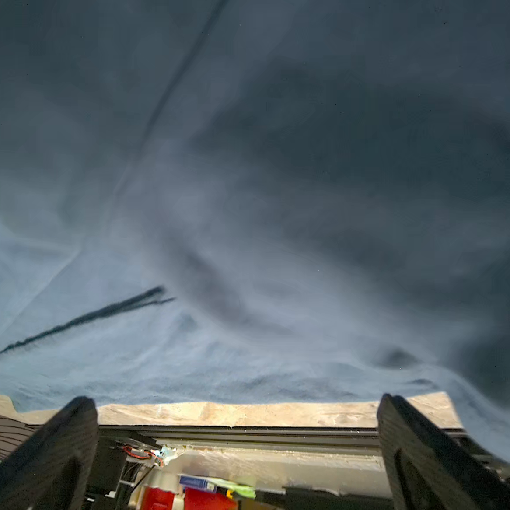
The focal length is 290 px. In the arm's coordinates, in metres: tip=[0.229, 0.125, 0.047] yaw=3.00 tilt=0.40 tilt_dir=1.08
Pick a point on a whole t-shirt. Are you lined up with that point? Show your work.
Whole t-shirt: at (351, 162)
Going straight down, the gripper lands at: (248, 298)
Gap right in the image ≈ 0.023 m
Gap up in the image ≈ 0.063 m
Image right, in the arm's axes = (cos(yaw), sin(yaw)) = (cos(3.00), sin(3.00)) = (-0.990, 0.141)
Image up, in the arm's axes = (-sin(yaw), cos(yaw)) = (-0.141, -0.990)
Move = gap right × image right + gap up × image up = 0.023 × (-0.990, 0.141) + 0.063 × (-0.141, -0.990) = (-0.032, -0.059) m
New position = tip + move = (0.229, 0.125) + (-0.032, -0.059) = (0.197, 0.066) m
Length of the move = √((-0.032)² + (-0.059)²) = 0.067 m
Lined up (within 0.02 m)? 0.067 ≥ 0.02, so no
